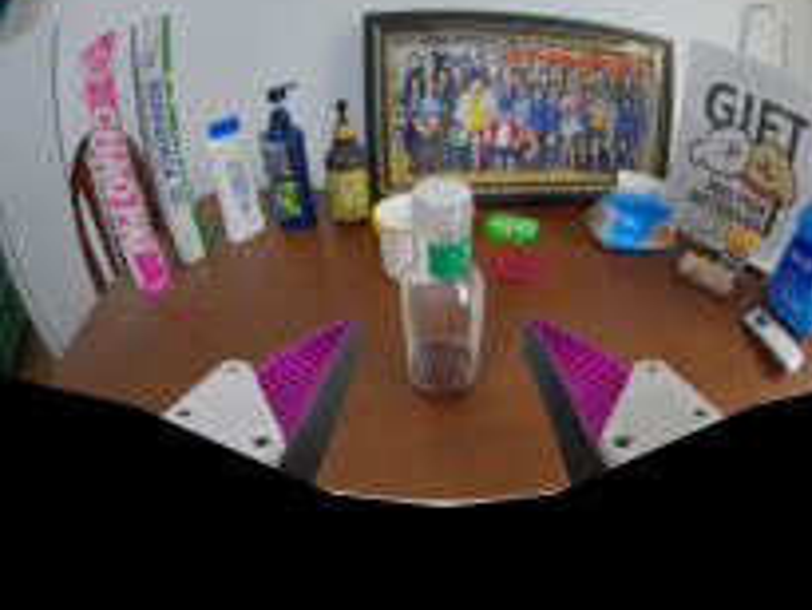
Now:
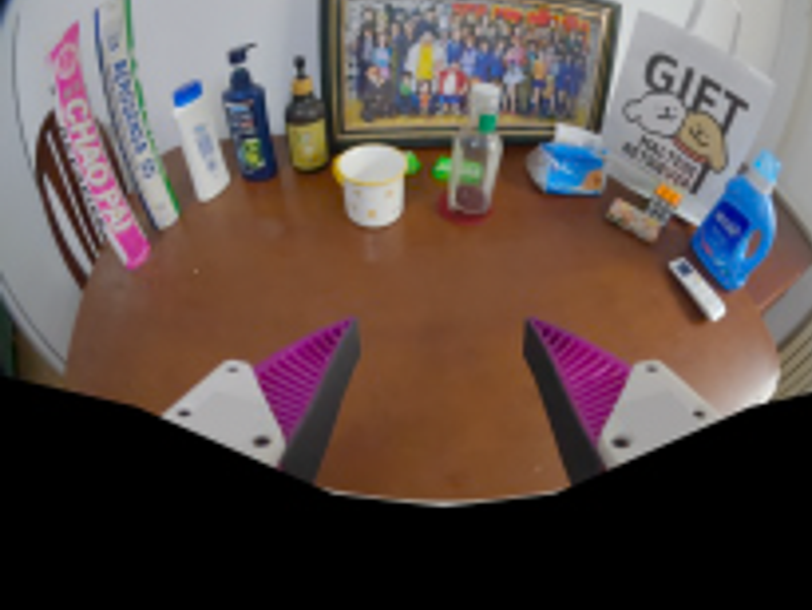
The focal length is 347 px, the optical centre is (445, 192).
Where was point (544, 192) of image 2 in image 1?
[608, 249]
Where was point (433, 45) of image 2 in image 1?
[484, 93]
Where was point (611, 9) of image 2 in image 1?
[665, 48]
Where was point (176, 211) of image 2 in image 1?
[203, 248]
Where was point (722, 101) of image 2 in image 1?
[785, 124]
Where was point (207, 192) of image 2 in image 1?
[240, 234]
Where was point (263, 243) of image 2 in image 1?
[287, 290]
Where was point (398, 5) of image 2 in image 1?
[445, 52]
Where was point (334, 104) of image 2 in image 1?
[380, 156]
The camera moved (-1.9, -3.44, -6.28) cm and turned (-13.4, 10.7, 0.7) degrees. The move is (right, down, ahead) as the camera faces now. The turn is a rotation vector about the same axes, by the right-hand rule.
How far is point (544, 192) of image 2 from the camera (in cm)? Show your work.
In image 1: (608, 249)
Lens distortion: too large to triangulate
Estimated depth: about 60.6 cm
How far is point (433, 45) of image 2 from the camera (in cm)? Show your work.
In image 1: (484, 93)
Lens distortion: too large to triangulate
Estimated depth: about 59.1 cm
